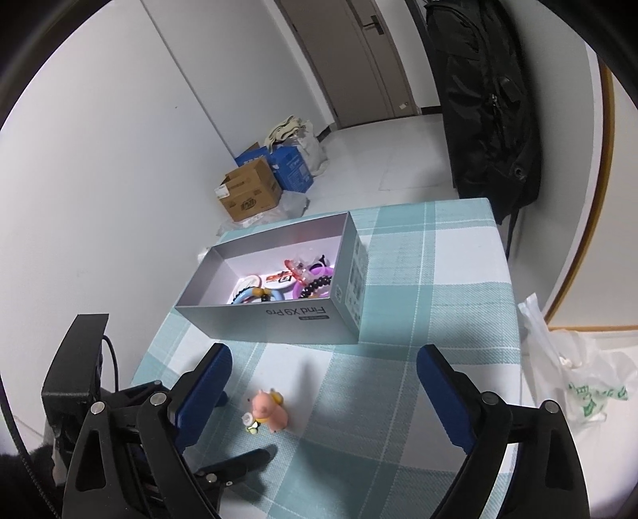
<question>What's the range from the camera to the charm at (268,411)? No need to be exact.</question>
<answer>Roughly 160 millimeters from the viewpoint.</answer>
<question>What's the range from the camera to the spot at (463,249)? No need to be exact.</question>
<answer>Roughly 208 millimeters from the viewpoint.</answer>
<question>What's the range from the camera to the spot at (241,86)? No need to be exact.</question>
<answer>Roughly 1178 millimeters from the viewpoint.</answer>
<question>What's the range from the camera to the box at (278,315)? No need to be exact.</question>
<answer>Roughly 180 millimeters from the viewpoint.</answer>
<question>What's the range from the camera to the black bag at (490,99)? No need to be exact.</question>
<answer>Roughly 213 millimeters from the viewpoint.</answer>
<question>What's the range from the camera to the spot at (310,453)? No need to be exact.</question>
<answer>Roughly 142 millimeters from the viewpoint.</answer>
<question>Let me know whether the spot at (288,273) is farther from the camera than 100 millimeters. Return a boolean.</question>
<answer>True</answer>
